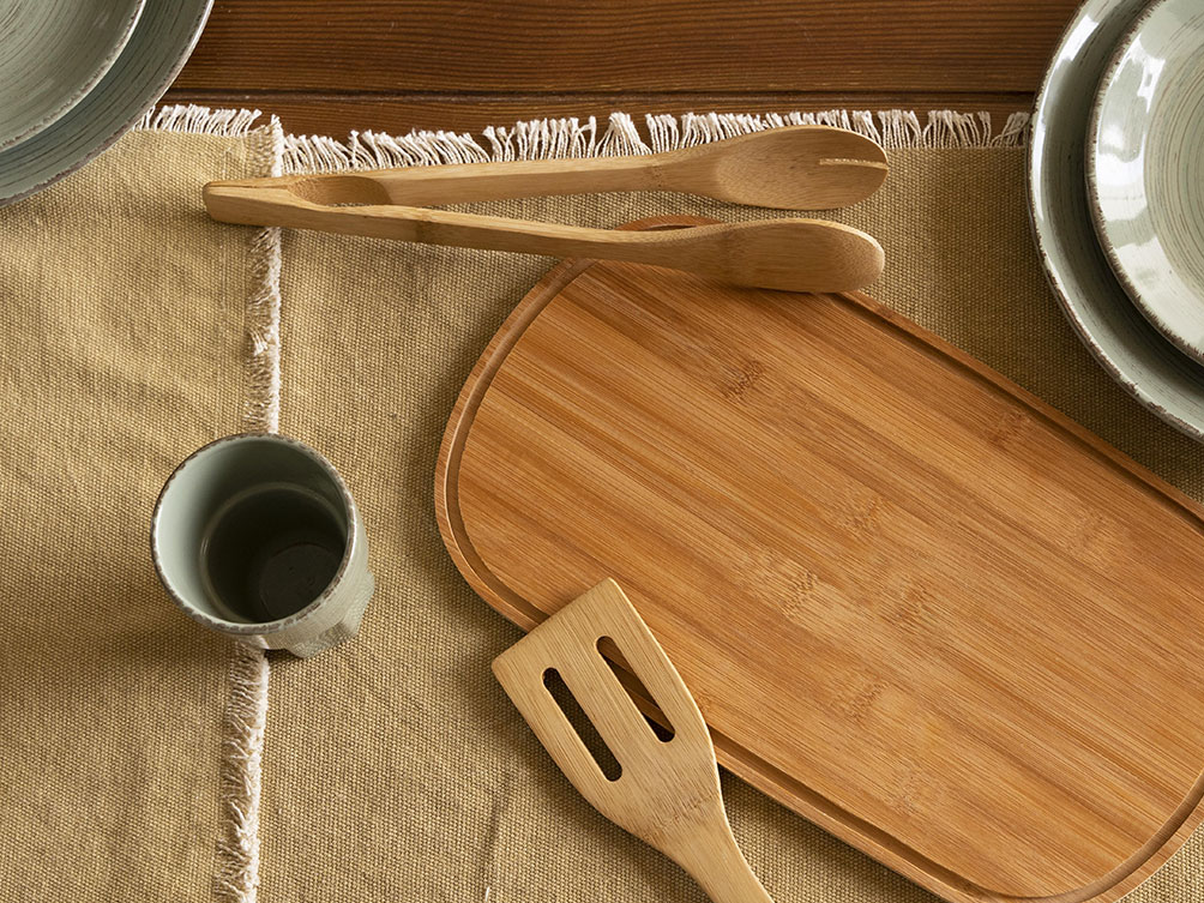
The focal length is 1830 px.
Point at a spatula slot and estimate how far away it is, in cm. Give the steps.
Location: (582, 724)
Edges: (546, 670), (616, 781)
Span in pixels = √((616 − 546)² + (781 − 670)²) = 131 px
True span ≈ 5.4 cm
Distance = focal length × true span ÷ span in pixels = 1830 × 5.4 ÷ 131 = 75.4 cm
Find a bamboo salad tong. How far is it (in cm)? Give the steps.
Location: (676, 172)
Edges: (203, 199), (860, 199)
Span in pixels = 860 − 203 = 657 px
True span ≈ 27.1 cm
Distance = focal length × true span ÷ span in pixels = 1830 × 27.1 ÷ 657 = 75.5 cm
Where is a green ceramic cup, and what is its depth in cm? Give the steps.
Location: (264, 545)
Edges: (181, 463), (354, 633)
Span in pixels = √((354 − 181)² + (633 − 463)²) = 243 px
True span ≈ 9.5 cm
Distance = focal length × true span ÷ span in pixels = 1830 × 9.5 ÷ 243 = 71.5 cm
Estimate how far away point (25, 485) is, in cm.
76.2
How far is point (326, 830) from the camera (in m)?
0.749
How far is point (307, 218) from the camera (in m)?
0.757
